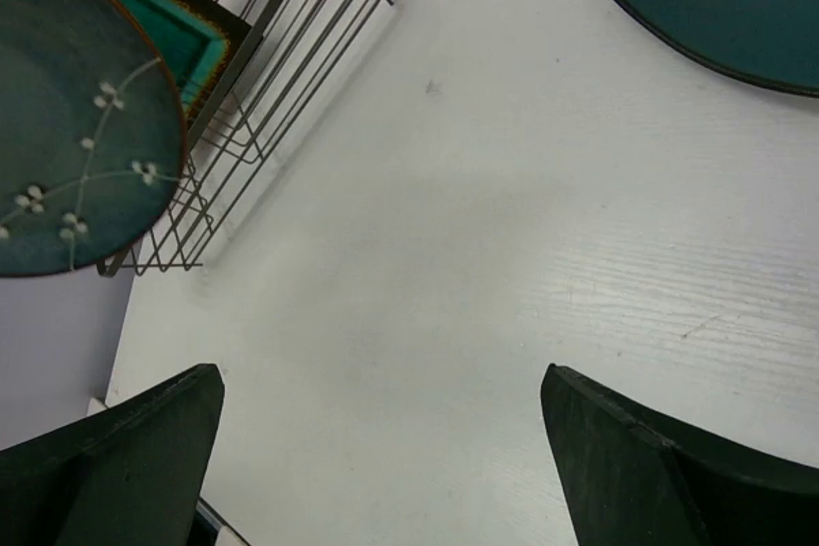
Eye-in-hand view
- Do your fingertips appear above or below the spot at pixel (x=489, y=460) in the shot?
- Above
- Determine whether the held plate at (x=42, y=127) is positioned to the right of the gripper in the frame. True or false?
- False
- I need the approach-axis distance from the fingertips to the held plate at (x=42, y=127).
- 6.8 in
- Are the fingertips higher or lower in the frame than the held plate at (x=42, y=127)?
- Lower
